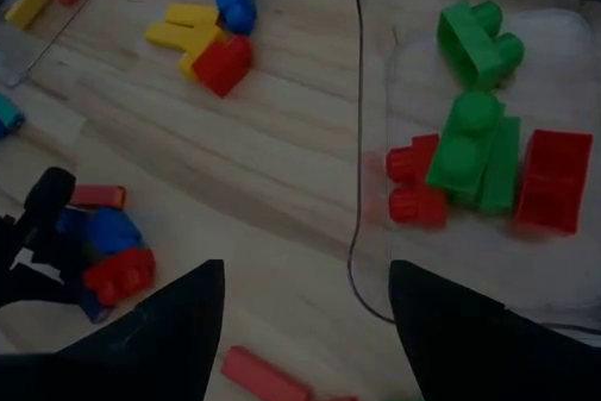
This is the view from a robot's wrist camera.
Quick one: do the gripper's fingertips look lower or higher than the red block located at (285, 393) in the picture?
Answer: higher
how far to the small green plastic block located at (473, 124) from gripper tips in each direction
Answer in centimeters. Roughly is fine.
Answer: 11 centimeters right, 2 centimeters up and 15 centimeters forward
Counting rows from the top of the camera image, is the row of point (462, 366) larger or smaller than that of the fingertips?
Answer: larger
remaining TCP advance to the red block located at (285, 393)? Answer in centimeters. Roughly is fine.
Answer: approximately 14 centimeters
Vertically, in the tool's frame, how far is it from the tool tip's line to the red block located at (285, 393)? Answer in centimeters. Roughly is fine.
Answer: 19 centimeters down
